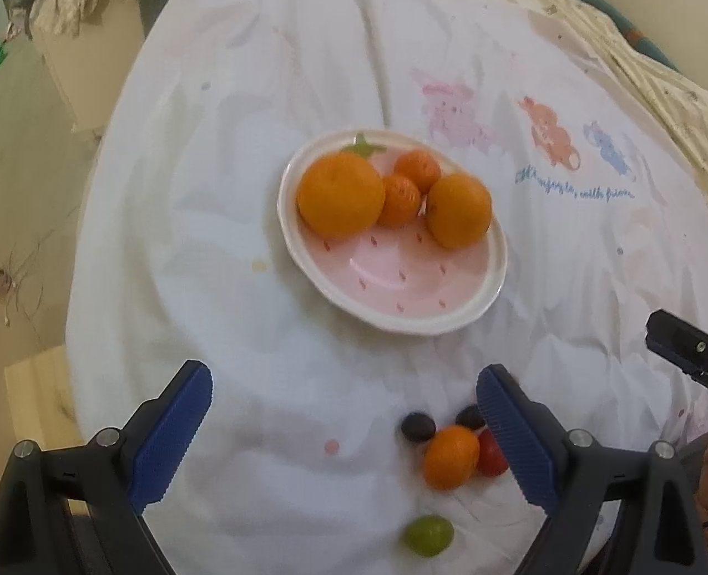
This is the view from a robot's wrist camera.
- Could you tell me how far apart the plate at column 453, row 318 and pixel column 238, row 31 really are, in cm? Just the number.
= 36.8
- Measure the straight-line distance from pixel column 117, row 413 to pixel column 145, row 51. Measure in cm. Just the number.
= 33.8
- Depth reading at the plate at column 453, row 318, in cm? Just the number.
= 24.3
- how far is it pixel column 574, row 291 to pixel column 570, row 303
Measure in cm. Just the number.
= 1.7
